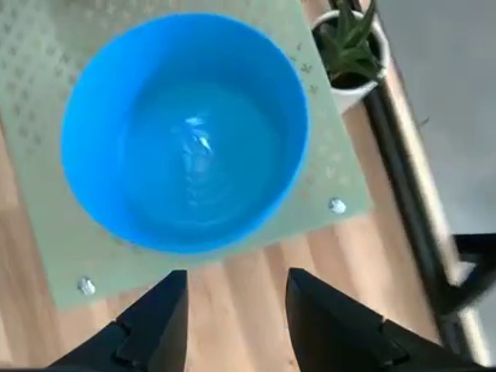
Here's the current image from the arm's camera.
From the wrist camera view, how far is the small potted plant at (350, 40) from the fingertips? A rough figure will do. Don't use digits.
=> Twenty-nine centimetres
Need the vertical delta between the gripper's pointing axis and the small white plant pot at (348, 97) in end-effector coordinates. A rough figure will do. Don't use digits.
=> Four centimetres up
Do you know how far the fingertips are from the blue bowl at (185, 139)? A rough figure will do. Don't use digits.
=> Fifteen centimetres
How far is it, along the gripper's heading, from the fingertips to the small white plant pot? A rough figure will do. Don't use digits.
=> Twenty-six centimetres
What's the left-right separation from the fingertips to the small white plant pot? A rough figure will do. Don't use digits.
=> Eleven centimetres right
